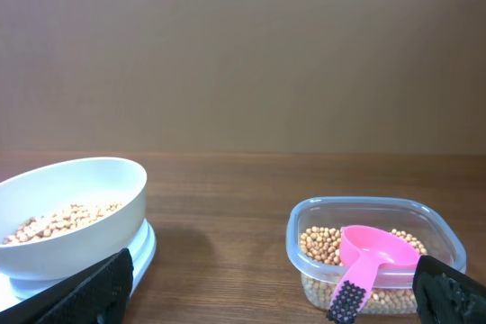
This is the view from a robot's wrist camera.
Question: What lateral correction lines the TCP up with the white bowl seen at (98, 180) (cm)?
Answer: left 23.2 cm

Question: Can you see if the white scale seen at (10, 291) is left of the fingertips?
Answer: yes

Question: In the camera on the hand, the white scale is how much up or down from the gripper center line (cm)?
Answer: down 16.4 cm

Question: In the direction the gripper is pointing, how far off is the white scale (cm)?
Answer: 13.4 cm

Question: What is the projected distance from the fingertips to the white bowl along the approach direction (cm)?
Answer: 26.2 cm

